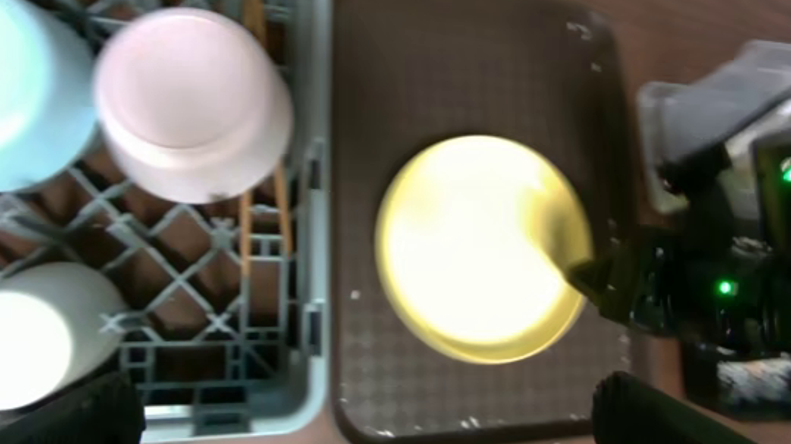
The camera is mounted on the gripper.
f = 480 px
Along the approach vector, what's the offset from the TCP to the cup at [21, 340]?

About 106 millimetres.

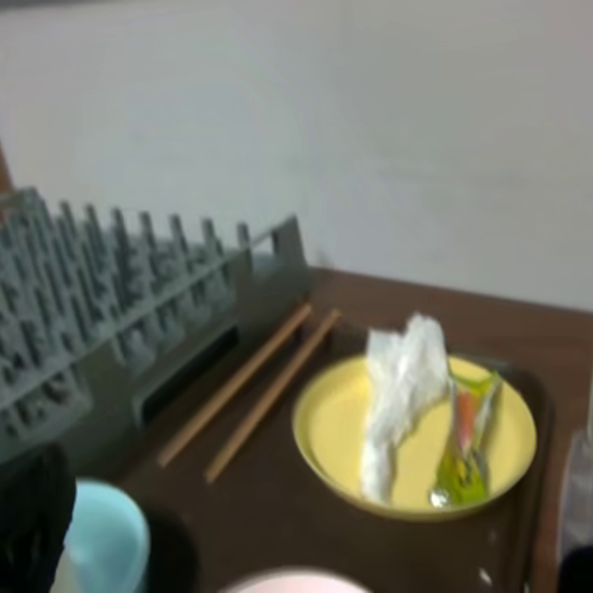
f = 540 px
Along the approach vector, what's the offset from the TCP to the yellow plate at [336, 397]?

About 316 millimetres.

